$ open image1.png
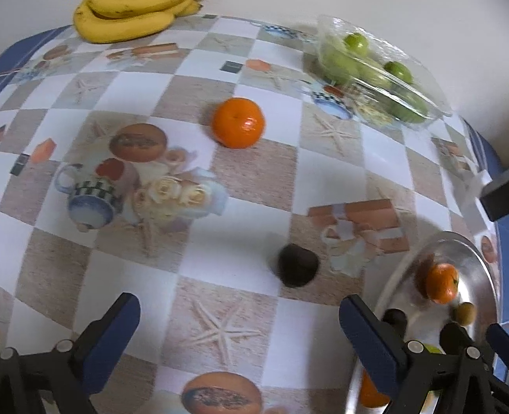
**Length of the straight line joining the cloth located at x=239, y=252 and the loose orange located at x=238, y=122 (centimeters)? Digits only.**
9.1

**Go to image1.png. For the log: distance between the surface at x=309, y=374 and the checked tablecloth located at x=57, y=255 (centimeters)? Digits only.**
20.2

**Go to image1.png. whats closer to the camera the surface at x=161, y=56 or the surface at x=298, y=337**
surface at x=298, y=337

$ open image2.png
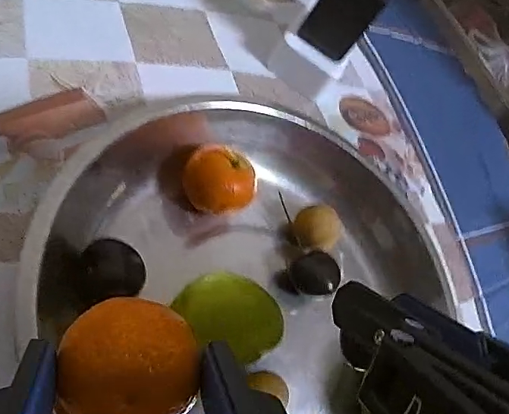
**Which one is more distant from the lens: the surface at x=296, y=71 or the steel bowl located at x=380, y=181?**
surface at x=296, y=71

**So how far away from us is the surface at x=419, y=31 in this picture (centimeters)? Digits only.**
51.4

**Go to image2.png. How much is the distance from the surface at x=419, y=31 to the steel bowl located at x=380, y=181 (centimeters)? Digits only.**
32.8

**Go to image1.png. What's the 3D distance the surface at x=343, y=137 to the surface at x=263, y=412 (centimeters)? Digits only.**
24.2

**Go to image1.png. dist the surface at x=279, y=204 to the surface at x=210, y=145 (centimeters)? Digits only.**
7.3

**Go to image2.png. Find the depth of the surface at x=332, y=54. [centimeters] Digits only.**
31.7

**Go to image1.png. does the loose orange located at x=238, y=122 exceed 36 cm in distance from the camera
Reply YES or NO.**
NO.

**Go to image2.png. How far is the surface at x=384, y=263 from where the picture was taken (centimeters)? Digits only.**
28.2

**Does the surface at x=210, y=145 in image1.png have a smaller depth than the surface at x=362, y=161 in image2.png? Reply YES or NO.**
YES.

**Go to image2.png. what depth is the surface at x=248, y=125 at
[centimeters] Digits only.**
25.6

